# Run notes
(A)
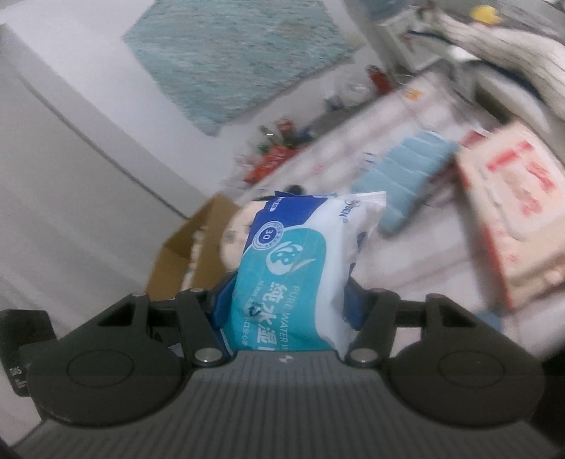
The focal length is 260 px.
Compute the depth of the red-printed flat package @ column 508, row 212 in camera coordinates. Approx. 17.5 cm.
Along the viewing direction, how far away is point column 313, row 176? Approx. 55.2 cm.
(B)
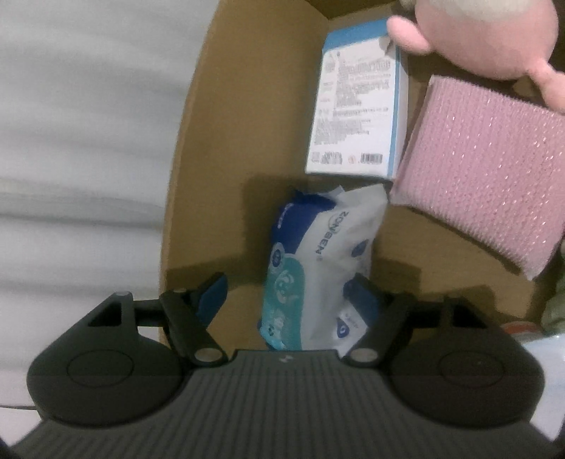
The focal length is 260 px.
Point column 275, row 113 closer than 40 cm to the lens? Yes.
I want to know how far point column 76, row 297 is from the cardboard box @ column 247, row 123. Approx. 102.6 cm.
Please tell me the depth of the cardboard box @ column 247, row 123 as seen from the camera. Approx. 18.4 cm.
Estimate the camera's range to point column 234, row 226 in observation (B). Approx. 18.8 cm.
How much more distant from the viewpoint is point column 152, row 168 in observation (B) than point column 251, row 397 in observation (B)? Approx. 83.0 cm.
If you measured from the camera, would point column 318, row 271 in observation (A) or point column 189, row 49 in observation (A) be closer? Point column 318, row 271 in observation (A).
